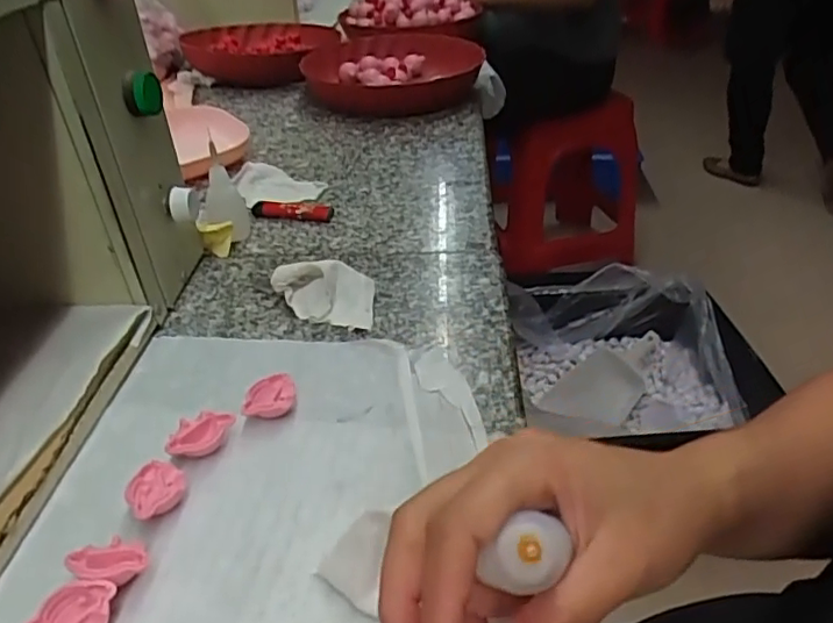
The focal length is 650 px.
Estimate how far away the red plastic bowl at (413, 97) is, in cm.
84.9
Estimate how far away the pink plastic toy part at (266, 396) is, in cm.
38.5
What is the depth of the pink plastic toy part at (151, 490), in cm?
33.1
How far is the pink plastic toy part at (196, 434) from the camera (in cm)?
36.2
